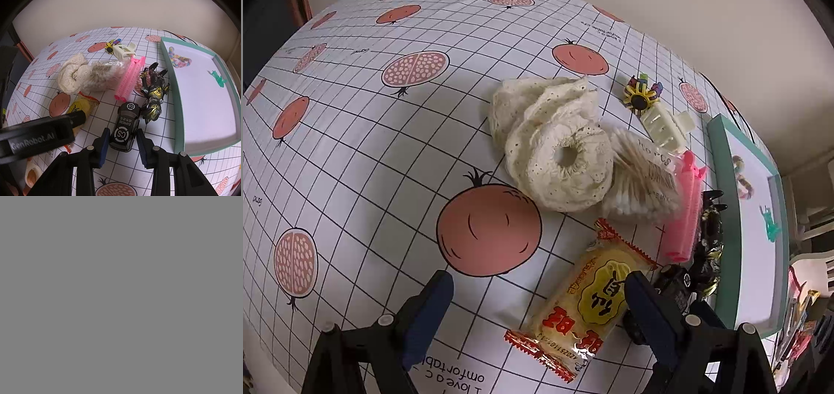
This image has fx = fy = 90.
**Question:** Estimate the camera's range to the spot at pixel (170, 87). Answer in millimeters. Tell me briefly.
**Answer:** Around 158 millimetres.

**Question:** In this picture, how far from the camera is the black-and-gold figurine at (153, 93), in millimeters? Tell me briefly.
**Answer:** It's 126 millimetres away.

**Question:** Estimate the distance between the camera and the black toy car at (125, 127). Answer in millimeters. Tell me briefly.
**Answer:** I'd estimate 105 millimetres.

